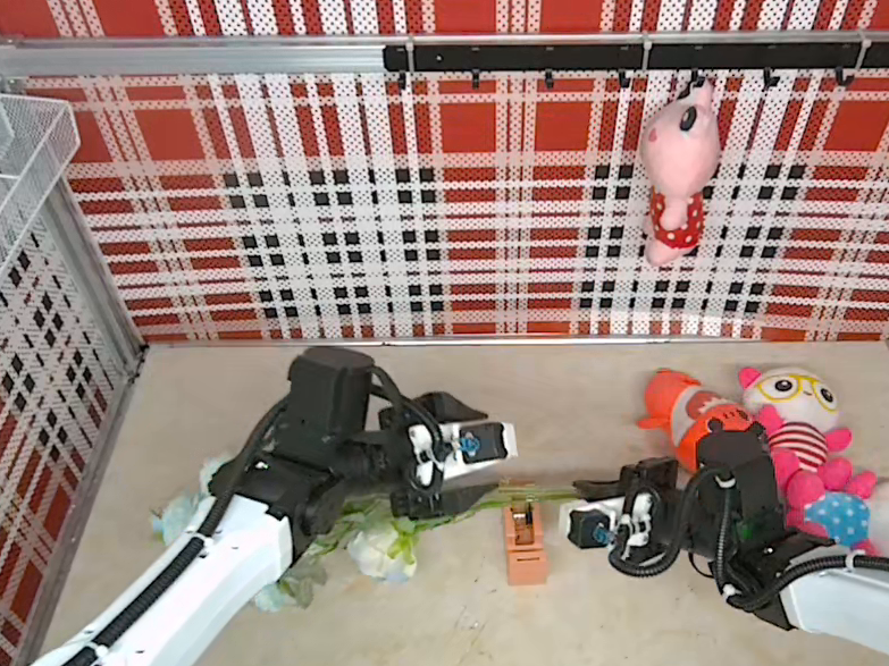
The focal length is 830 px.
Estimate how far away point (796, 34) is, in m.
0.92
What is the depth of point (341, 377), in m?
0.64
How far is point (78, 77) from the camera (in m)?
0.95
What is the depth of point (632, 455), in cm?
110.8
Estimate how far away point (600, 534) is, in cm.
75.3
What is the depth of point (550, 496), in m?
0.88
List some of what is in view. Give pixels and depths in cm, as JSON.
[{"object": "pink hanging plush toy", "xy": [679, 140], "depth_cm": 91.4}, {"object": "white wire mesh basket", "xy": [0, 176], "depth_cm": 79.6}, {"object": "black hook rail", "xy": [403, 58], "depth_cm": 89.4}]
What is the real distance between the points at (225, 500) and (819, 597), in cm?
44.4
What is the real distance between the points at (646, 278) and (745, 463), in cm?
57.5
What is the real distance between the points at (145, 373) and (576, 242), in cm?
66.0
